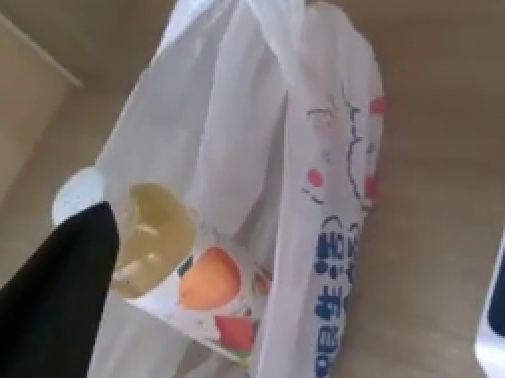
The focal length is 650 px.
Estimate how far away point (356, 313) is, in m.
0.45
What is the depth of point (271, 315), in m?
0.36
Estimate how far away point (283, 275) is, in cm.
37.1
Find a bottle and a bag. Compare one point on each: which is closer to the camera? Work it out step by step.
Bottle: at (187, 275), depth ~ 37.5 cm
Bag: at (249, 126), depth ~ 52.4 cm
Depths: 37.5 < 52.4
Closer: bottle
